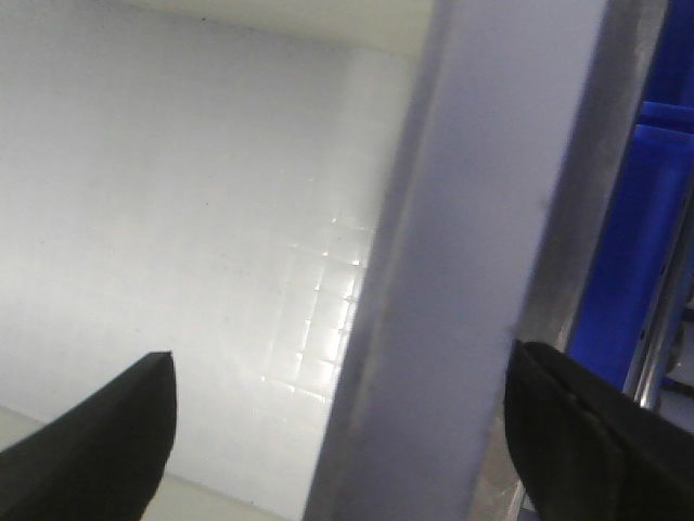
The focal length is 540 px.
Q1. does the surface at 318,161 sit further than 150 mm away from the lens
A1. yes

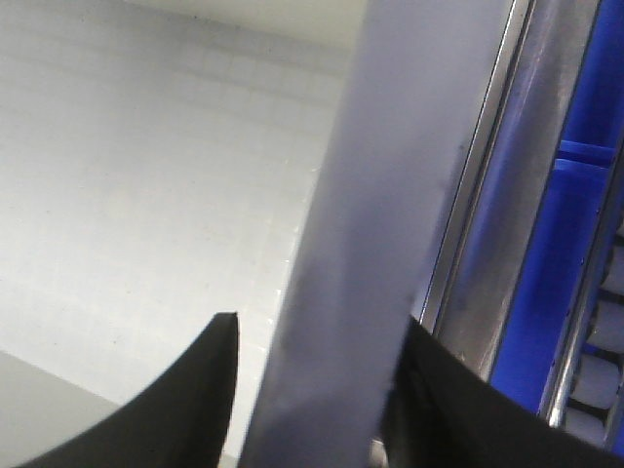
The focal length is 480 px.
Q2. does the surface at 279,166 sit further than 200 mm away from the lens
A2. yes

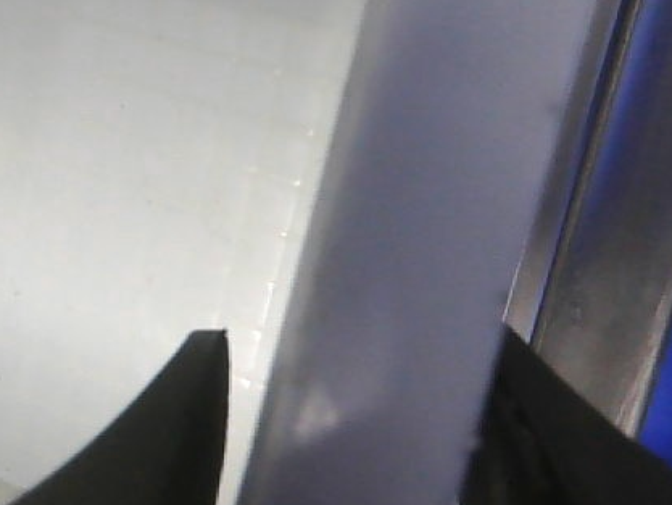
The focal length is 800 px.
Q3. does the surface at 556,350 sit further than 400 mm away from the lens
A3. no

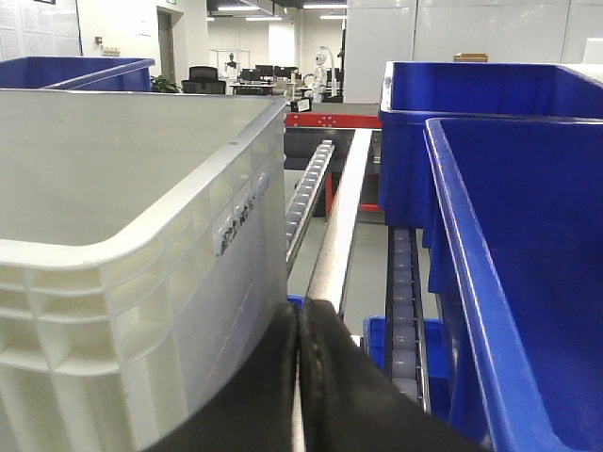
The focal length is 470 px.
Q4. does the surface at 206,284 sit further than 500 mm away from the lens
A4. no

